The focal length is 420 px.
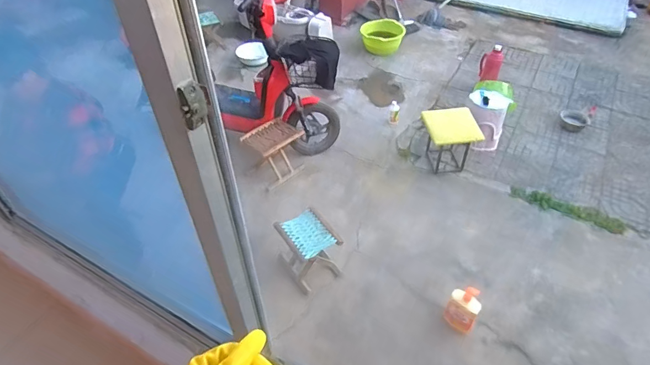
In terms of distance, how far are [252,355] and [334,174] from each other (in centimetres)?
203.2

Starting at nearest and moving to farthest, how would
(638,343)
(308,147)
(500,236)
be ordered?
(638,343) < (500,236) < (308,147)

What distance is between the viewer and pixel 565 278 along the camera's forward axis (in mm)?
1963

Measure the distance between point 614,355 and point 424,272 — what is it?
82.1cm

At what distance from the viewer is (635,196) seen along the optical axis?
2245 mm

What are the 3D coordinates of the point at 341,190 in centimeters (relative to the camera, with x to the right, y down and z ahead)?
(9.1, 4.3, 237.1)

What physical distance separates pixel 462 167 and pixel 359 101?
848 mm

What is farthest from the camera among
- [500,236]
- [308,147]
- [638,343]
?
[308,147]

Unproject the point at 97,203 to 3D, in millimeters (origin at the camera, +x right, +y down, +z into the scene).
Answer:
(-1033, 95, 1937)

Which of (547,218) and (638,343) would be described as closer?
(638,343)

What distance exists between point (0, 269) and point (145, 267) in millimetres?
664

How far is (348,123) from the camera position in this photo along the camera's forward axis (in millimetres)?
2758

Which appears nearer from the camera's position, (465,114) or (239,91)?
(465,114)

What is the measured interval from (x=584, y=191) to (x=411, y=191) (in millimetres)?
954

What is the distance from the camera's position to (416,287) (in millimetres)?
2082

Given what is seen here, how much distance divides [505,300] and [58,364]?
2.03 m

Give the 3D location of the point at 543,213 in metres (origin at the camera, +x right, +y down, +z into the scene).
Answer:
(1.174, 0.166, 2.241)

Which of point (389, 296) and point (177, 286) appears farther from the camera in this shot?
point (177, 286)

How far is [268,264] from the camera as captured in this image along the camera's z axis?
198.9cm

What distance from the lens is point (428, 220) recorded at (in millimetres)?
2271

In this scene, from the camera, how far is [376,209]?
229.7 centimetres

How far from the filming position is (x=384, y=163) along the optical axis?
253.8cm

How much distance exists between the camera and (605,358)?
65.28 inches
